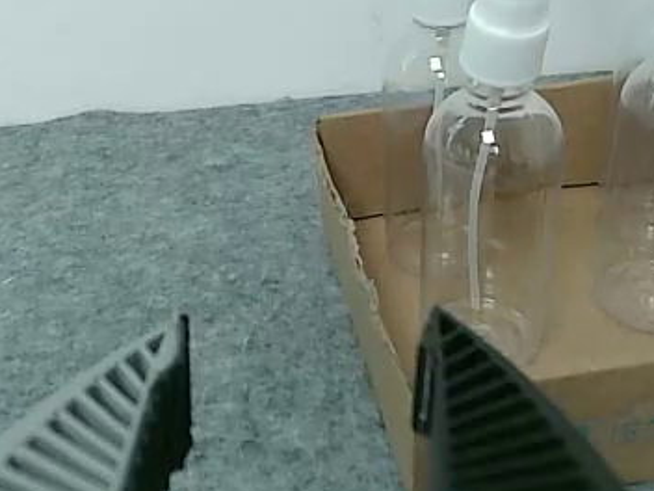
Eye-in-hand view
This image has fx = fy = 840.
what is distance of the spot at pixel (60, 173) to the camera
48.4 cm

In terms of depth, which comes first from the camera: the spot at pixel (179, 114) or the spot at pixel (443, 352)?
The spot at pixel (443, 352)

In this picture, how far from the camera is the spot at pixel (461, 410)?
10.8 cm

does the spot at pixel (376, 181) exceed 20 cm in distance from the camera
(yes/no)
Yes

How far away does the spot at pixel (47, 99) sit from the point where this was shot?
53.0 cm

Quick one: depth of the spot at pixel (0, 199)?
46.7 cm

